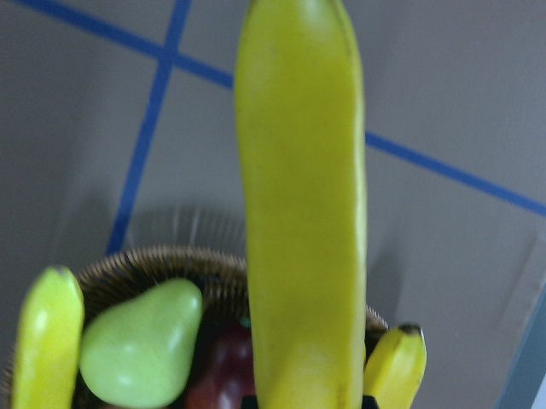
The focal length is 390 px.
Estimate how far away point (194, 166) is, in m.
0.31
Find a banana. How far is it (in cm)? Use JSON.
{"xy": [299, 72], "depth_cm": 10.9}
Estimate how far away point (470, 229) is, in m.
0.37
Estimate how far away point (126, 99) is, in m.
0.29
